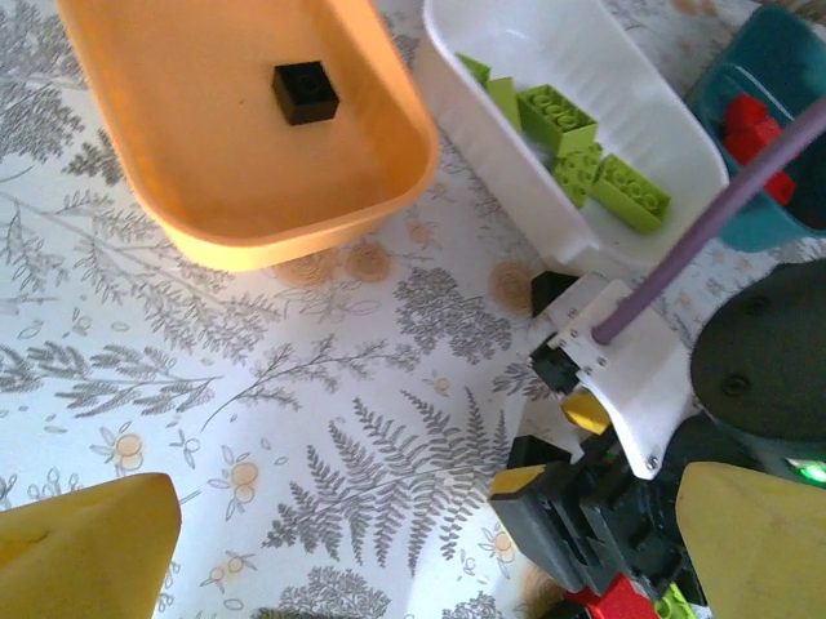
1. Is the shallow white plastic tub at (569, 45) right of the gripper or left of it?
Right.
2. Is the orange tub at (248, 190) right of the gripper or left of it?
Left.
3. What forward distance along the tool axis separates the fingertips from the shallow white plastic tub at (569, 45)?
39.9 cm.
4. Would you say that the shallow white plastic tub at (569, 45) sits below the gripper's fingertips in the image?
No.
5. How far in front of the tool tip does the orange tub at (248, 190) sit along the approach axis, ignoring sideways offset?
23.8 cm.
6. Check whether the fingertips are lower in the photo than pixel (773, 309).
Yes.
